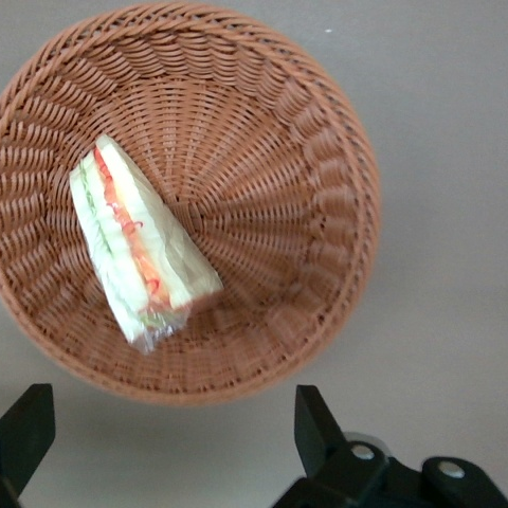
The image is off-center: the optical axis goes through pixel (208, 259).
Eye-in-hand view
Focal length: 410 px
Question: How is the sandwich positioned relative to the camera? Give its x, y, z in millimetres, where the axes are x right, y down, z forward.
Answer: (-41, -6, 249)

